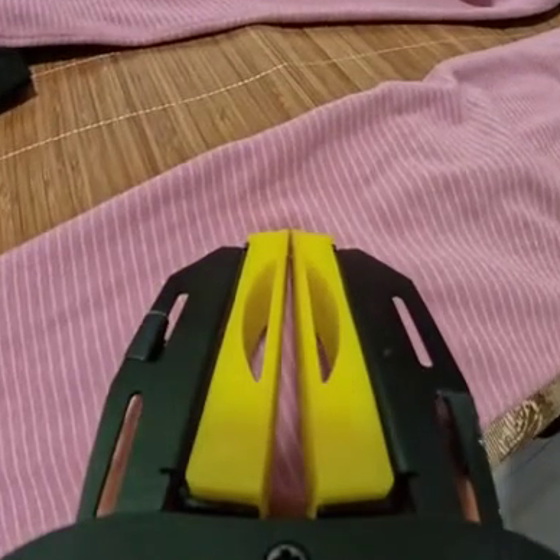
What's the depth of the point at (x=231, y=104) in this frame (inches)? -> 11.6 in
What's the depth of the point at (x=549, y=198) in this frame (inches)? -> 10.0 in
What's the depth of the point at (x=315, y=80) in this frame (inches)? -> 12.4 in
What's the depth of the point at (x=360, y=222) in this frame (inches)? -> 9.7 in
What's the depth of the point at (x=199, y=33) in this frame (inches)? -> 13.0 in
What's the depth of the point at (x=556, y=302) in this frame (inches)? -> 9.1 in
